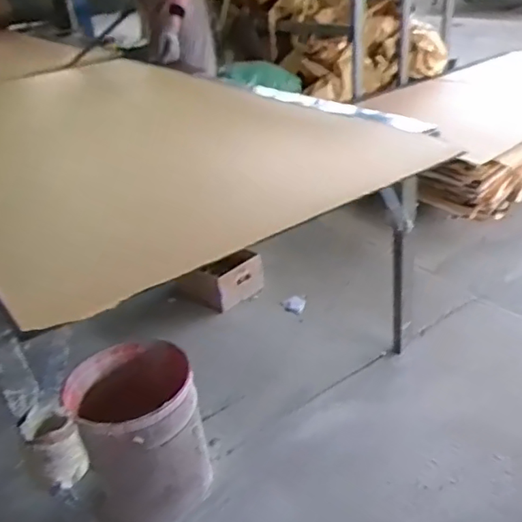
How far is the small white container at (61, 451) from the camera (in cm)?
103.1
